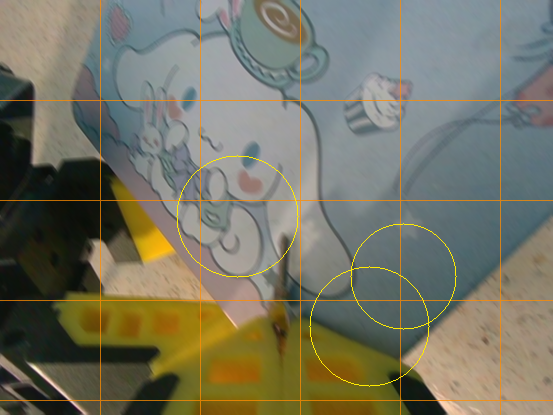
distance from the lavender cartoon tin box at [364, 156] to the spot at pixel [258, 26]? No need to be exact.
2 in
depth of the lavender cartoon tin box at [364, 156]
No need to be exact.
3 in
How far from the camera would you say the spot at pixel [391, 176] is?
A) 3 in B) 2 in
A
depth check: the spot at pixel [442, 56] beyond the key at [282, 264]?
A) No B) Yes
A
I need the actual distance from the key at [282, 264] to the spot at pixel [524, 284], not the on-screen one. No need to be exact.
4 in
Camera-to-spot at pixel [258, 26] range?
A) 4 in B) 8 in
A
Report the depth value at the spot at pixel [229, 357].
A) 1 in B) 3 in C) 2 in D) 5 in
B
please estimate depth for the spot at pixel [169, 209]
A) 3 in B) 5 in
B
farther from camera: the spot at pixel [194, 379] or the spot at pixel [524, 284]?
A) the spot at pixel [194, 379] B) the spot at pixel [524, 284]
B
